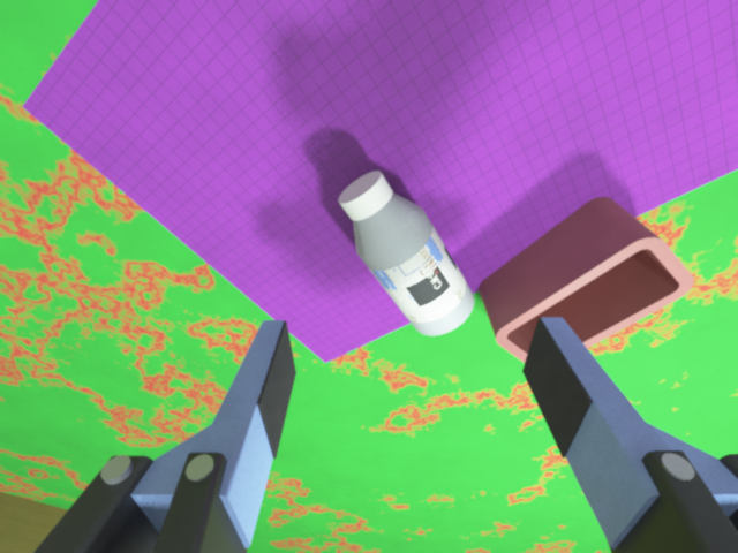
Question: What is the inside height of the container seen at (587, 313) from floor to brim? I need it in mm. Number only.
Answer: 45

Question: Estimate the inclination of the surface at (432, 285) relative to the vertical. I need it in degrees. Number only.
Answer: 67

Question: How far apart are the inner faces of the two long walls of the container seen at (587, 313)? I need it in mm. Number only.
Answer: 45

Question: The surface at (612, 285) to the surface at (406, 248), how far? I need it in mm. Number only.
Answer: 155

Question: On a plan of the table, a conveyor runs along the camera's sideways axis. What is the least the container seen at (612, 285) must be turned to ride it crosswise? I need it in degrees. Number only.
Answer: 38

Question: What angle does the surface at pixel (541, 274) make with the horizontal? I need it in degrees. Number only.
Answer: 90

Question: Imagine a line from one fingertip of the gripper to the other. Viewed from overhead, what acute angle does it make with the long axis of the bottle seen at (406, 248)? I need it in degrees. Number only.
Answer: 59

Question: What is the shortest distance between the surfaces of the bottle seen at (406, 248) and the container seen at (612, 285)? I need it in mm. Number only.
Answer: 14

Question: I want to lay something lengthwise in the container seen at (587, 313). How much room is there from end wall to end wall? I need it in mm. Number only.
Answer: 95

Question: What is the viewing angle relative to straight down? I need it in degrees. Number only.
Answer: 37

